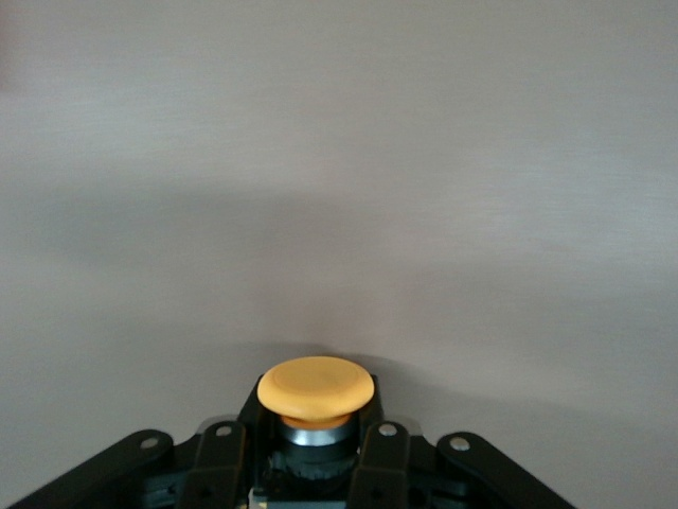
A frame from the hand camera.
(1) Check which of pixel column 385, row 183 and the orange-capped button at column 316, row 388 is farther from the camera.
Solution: pixel column 385, row 183
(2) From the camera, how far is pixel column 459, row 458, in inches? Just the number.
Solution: 4.1
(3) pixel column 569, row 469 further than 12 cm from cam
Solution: Yes.
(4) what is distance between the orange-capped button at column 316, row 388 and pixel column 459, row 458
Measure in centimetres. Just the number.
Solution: 4.8
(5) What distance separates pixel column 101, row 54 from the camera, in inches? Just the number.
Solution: 6.4
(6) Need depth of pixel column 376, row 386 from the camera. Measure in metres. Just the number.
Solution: 0.153
